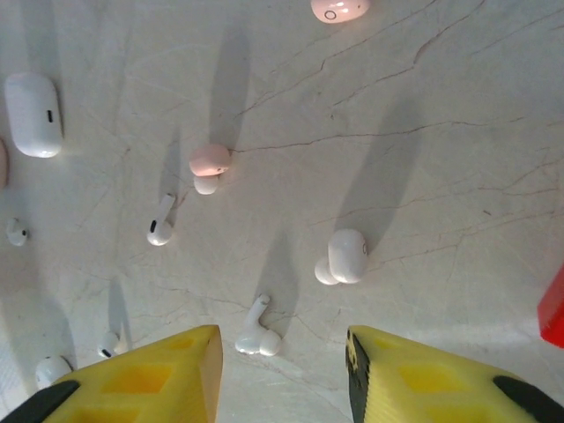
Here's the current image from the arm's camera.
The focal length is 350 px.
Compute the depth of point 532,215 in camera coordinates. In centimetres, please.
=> 10.7
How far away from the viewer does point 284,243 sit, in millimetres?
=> 162
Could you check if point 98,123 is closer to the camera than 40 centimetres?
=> yes
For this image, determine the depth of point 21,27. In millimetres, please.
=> 260
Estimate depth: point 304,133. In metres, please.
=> 0.145
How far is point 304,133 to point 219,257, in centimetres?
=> 8.4
